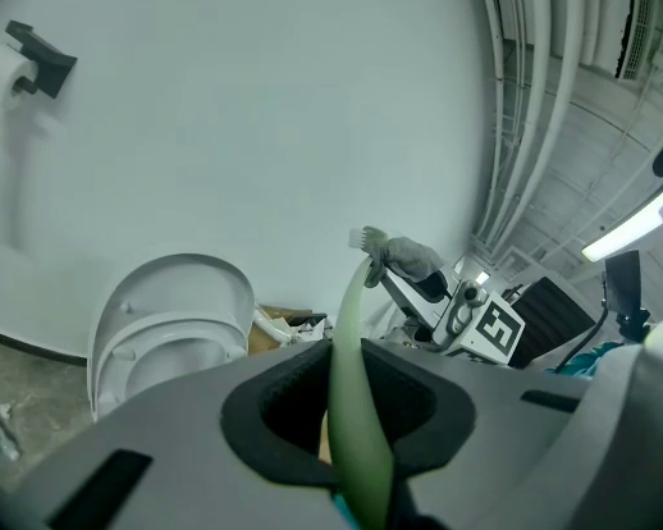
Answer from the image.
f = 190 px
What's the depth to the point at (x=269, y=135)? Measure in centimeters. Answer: 44.9
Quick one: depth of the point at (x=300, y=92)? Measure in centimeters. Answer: 40.3
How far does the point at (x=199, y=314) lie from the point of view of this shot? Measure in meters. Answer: 0.304
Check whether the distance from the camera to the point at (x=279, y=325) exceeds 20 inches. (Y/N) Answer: Y
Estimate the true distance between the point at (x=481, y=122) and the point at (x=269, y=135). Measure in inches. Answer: 58.5
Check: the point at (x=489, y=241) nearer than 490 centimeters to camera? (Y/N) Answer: Y
